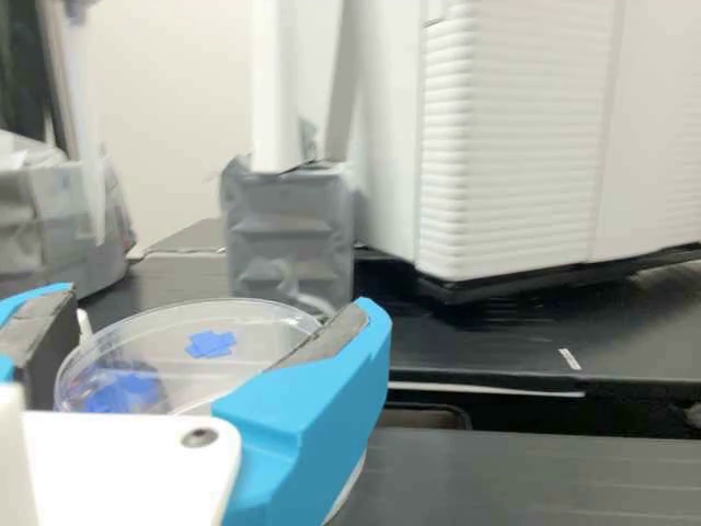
The surface at (685, 335) is how far from the surface at (439, 72)? 23.9 cm
which one closer to camera, the surface at (439, 72) or the surface at (367, 25)? The surface at (439, 72)
How far away does the surface at (290, 56) sit from the point where this was shot? 32.2 cm
Find the distance between the surface at (650, 20) and the camera. 32.9 cm
What depth does the camera see the surface at (554, 55) at? 30.4 cm
Depth to the surface at (685, 335), please. 32.4 cm
what is distance of the surface at (500, 265) to the camera 32.9 cm
